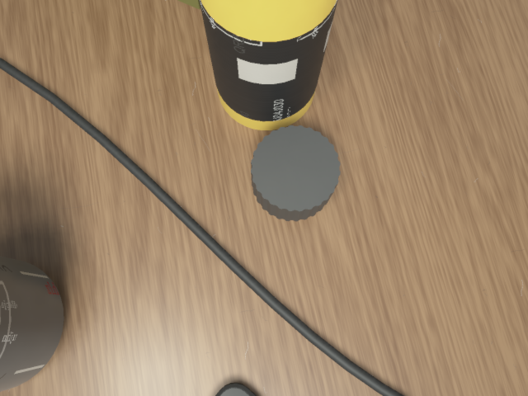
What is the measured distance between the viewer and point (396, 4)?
0.33 meters

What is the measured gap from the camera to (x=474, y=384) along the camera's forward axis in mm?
273

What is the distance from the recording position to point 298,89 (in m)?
0.26

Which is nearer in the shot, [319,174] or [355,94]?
[319,174]

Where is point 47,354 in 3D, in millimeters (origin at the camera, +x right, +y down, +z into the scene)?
(-115, 83, 262)

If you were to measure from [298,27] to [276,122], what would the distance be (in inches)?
3.87

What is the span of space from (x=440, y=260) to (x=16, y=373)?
23.5 centimetres

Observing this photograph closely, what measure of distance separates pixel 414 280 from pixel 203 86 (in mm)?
176

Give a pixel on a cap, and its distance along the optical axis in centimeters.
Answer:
[294,172], 27.0 centimeters

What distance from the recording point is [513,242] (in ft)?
0.96

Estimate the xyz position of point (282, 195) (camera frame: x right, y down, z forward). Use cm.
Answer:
(1.0, -0.2, 26.7)

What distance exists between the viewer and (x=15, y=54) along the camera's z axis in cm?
31.8

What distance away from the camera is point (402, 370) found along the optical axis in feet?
0.90

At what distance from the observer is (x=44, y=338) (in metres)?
0.25

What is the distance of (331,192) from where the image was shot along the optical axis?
268mm

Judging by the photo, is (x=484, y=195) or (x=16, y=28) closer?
(x=484, y=195)

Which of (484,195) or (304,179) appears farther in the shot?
(484,195)
